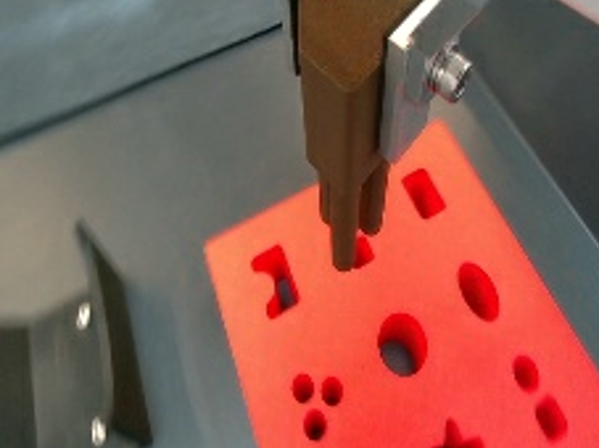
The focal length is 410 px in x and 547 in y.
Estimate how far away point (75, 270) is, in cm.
37.2
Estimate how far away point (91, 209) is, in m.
0.399
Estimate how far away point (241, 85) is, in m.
0.471
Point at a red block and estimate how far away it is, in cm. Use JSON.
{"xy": [447, 343], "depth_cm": 29.5}
